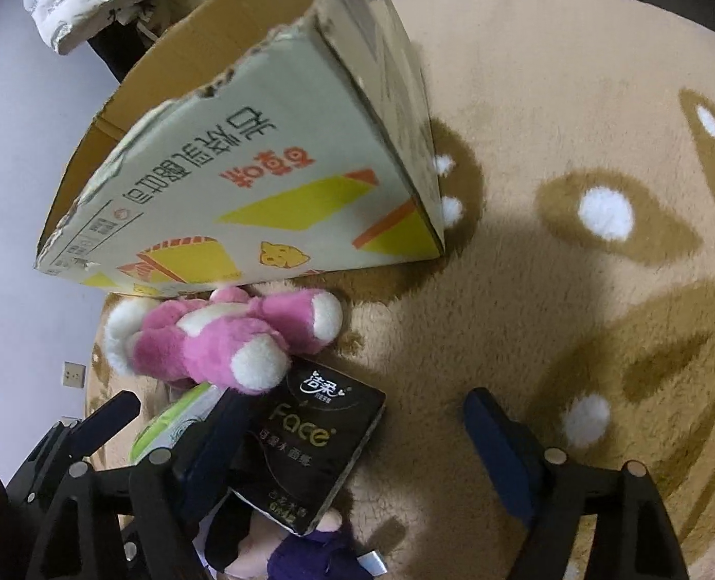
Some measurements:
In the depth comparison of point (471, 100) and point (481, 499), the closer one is point (481, 499).
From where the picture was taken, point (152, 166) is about 6.4 centimeters away.
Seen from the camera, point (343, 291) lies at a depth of 15.1 centimeters.
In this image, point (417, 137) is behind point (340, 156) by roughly 3.5 centimeters.
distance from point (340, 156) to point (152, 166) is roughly 4.8 centimeters
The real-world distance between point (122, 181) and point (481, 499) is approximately 16.4 centimeters.
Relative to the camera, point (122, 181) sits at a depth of 6.7 centimeters.
